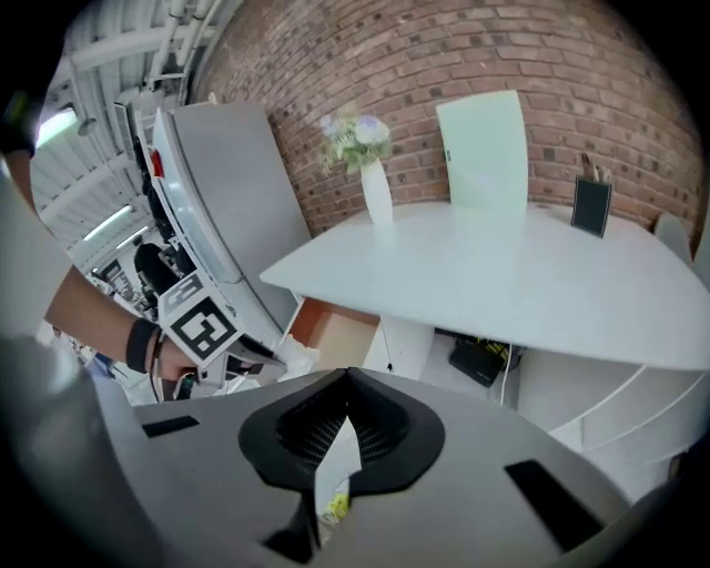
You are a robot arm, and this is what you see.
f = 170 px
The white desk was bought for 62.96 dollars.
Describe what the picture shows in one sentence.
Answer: A fisheye view from a gripper shows a white desk against a brick wall, with a vase of flowers on top, and a person's arm beside it holding a device with black-and-white square markers.
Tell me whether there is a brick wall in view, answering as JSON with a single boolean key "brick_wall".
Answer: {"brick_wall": true}
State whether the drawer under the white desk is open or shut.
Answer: Open
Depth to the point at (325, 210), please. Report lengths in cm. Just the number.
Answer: 92.9
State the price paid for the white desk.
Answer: The white desk cost 62.96 dollars.
